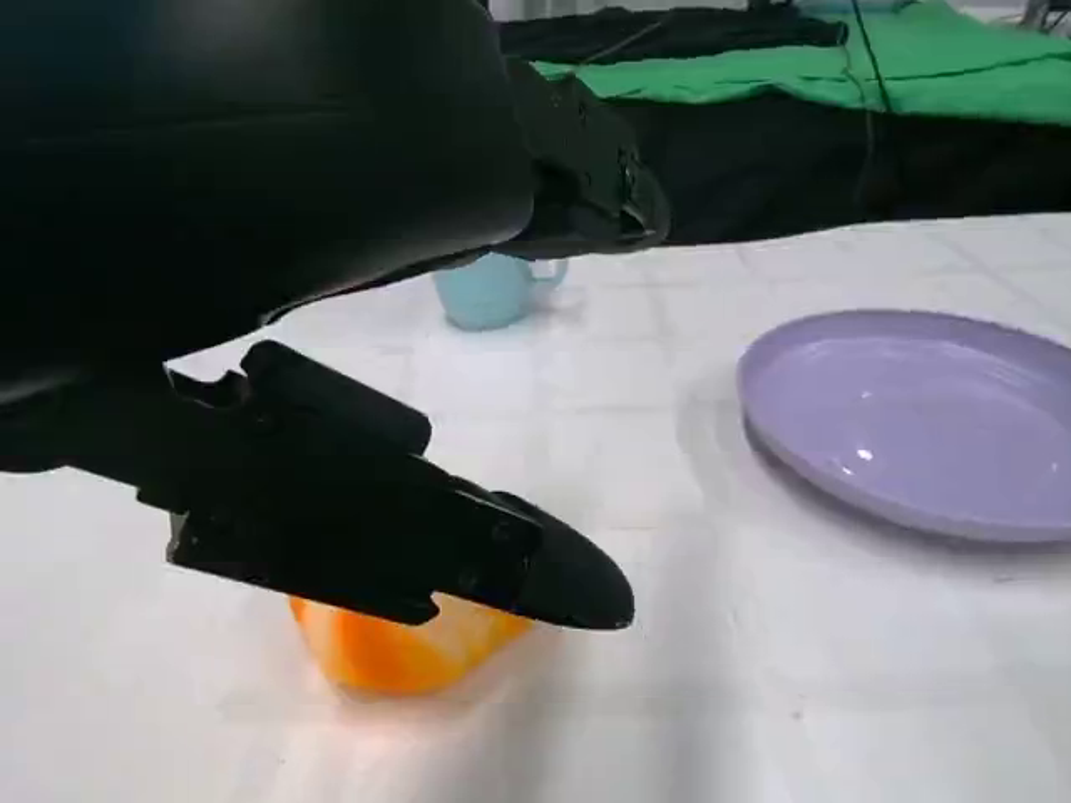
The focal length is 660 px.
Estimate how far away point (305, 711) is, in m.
0.238
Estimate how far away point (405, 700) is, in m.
0.239
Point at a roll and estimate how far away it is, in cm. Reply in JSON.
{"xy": [402, 644], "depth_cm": 22.2}
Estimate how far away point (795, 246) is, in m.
0.586
